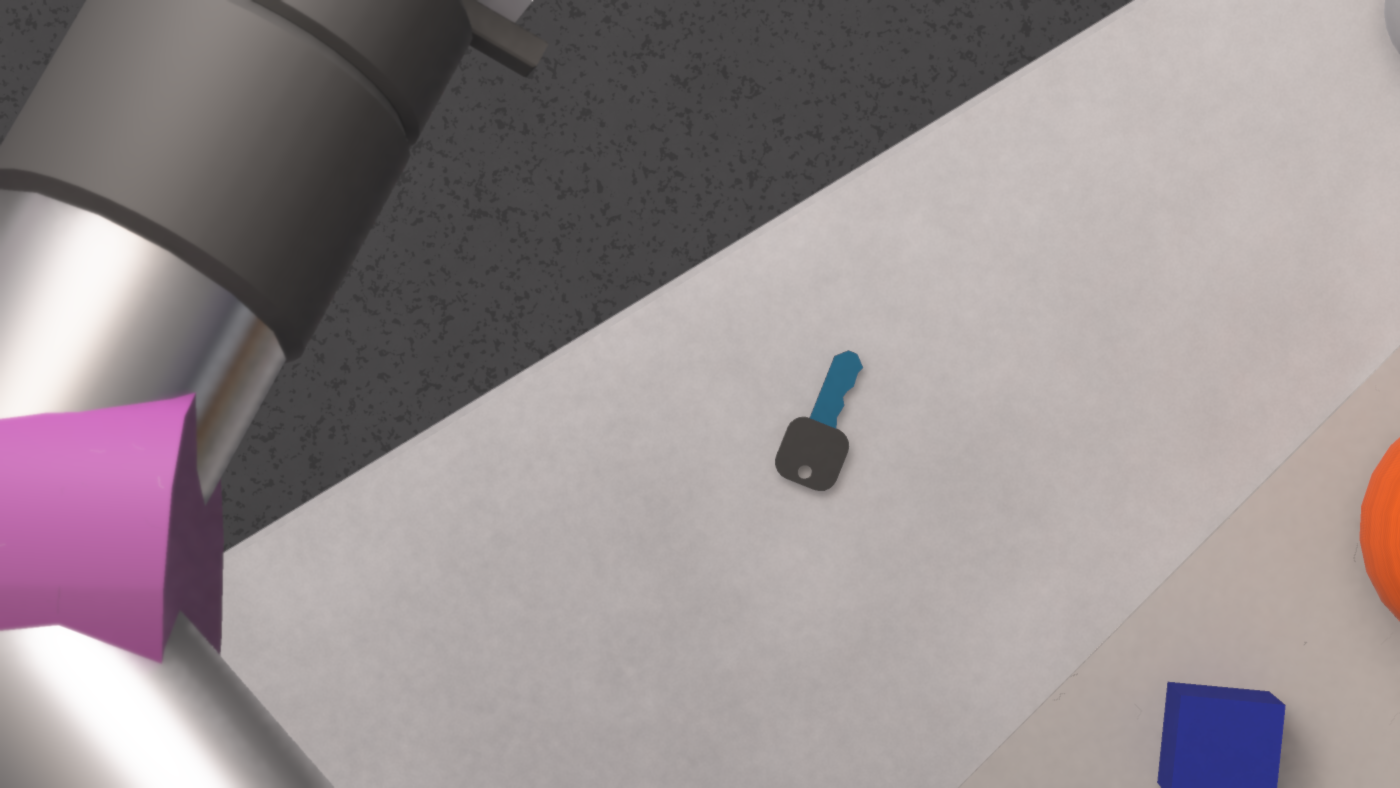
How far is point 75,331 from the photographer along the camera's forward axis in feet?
2.12

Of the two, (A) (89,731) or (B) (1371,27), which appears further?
(B) (1371,27)

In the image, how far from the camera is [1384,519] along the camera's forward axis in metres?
0.98

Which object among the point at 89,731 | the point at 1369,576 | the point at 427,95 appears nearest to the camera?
the point at 89,731

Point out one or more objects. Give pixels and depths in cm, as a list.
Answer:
- key (820,430): 103.0 cm

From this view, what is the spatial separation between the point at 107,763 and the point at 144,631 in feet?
0.09

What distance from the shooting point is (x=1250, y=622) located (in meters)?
1.03

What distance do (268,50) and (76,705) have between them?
12.7 cm

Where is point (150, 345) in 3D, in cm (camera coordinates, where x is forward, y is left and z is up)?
(65.0, 9.8, 0.9)

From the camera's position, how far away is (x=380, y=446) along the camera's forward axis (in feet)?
5.68

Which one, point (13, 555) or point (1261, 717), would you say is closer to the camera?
point (13, 555)

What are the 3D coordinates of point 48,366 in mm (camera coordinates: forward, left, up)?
(644, 115, 5)

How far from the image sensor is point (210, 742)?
2.006 ft

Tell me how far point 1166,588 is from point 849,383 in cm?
10.7

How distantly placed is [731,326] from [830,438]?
4.2 centimetres

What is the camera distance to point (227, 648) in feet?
3.40

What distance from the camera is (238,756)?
2.005ft

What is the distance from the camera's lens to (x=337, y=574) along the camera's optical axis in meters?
1.04
